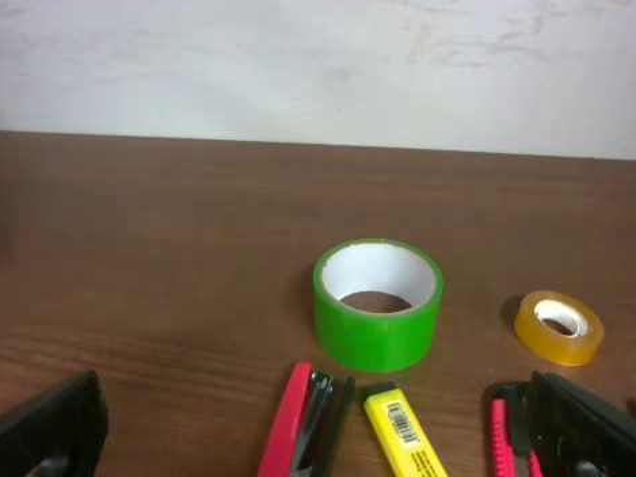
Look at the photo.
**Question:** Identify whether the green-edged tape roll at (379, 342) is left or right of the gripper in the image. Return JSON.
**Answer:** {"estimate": "right"}

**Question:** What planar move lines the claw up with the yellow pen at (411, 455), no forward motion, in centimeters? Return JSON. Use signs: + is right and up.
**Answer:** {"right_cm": 4.9, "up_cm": -13.3}

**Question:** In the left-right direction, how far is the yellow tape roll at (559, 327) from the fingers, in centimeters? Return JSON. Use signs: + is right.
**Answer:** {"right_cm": 17.5}

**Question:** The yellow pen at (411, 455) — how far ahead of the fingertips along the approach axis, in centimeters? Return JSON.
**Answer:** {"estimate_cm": 9.0}

